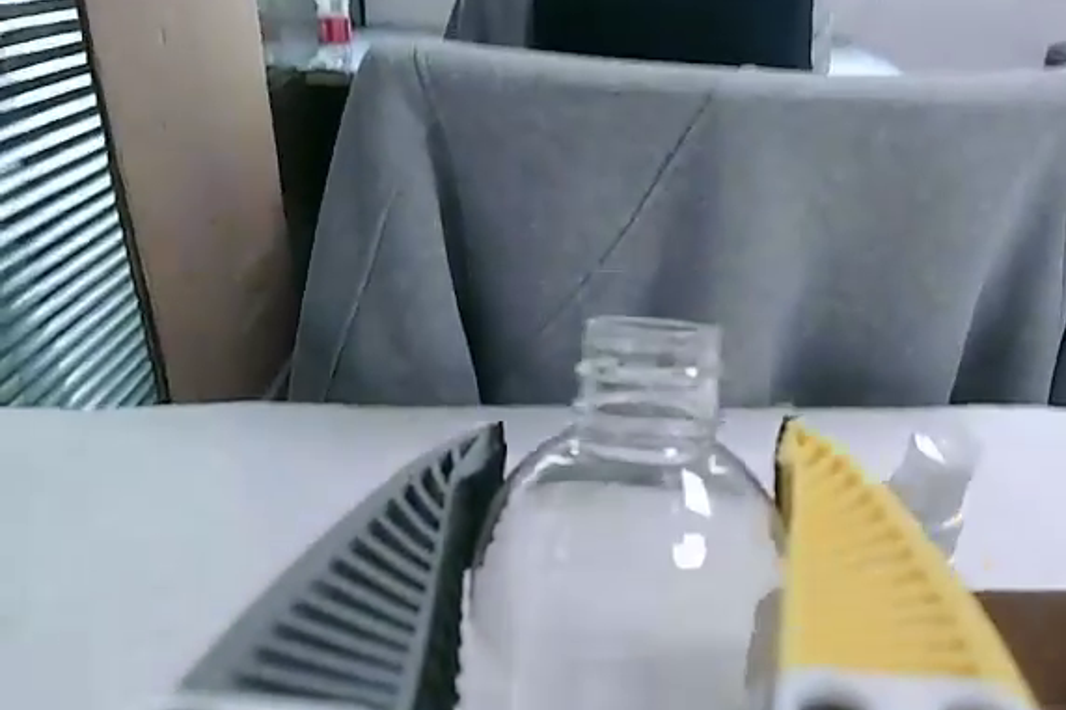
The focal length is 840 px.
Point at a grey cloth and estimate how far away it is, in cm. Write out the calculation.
Location: (897, 243)
Edge pixels: (728, 403), (730, 69)
Apparent size = √((730 − 728)² + (403 − 69)²) = 334 px
Physical size ≈ 19.2 cm
Depth = focal length × physical size ÷ apparent size = 840 × 19.2 ÷ 334 = 48.3 cm
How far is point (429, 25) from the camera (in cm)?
179.9
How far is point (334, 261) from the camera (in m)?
0.49
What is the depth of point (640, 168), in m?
0.46
